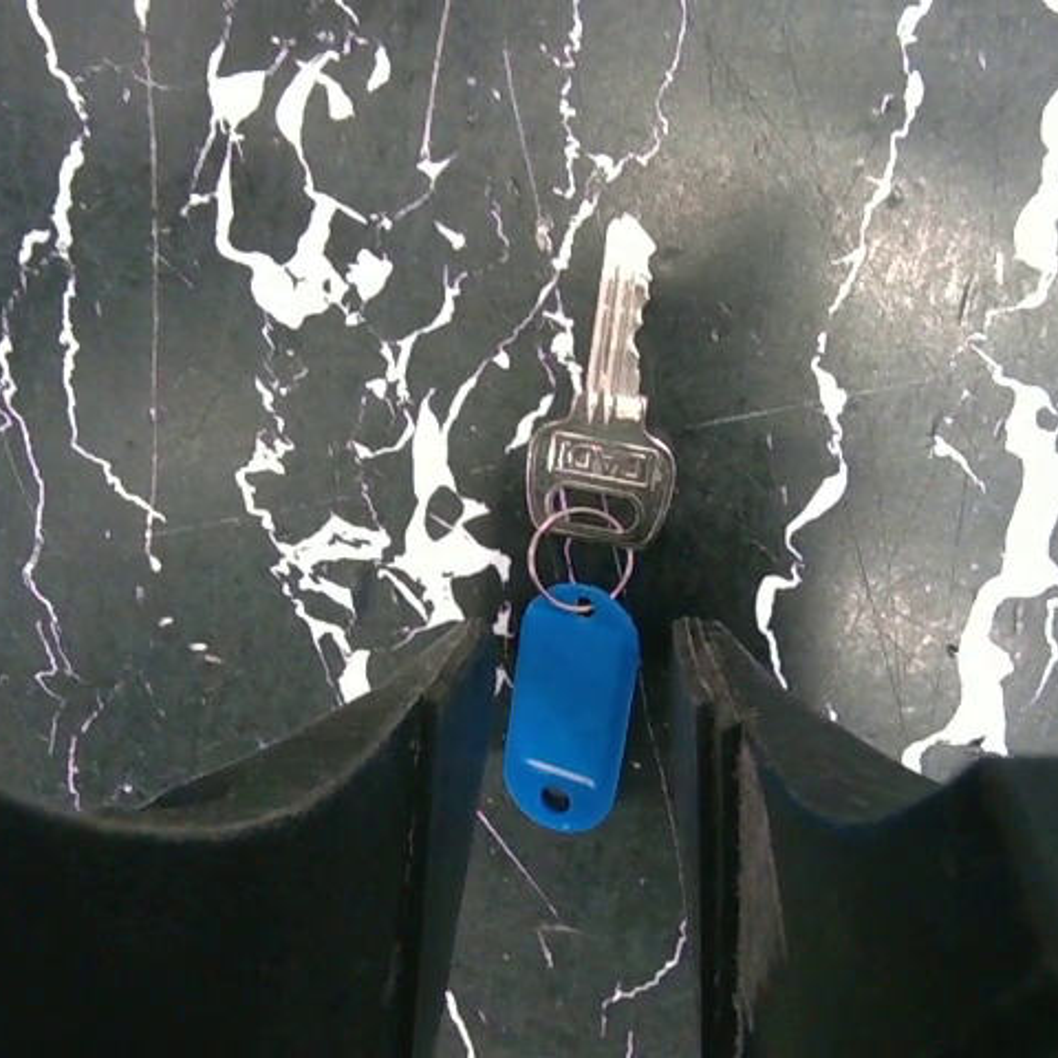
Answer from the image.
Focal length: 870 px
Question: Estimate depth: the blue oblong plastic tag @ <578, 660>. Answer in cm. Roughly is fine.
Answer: 15 cm from the camera.

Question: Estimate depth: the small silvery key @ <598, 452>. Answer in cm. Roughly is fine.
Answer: 14 cm from the camera.

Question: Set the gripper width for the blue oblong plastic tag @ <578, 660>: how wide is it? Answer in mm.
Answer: It measures about 21 mm.

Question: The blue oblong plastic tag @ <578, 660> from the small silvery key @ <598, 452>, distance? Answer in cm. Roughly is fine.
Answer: They're about 4 cm apart.

